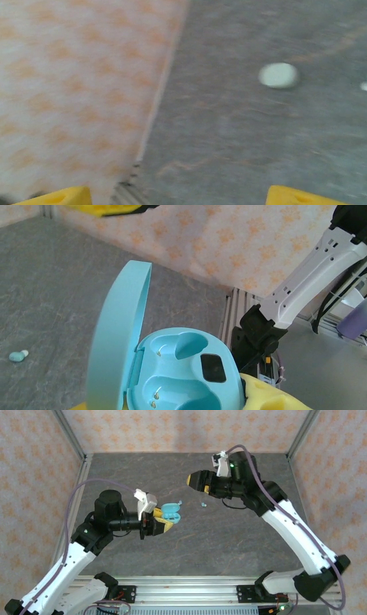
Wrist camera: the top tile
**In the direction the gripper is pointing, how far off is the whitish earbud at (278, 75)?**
Still 35.1 centimetres.

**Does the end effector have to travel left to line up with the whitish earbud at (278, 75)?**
Nope

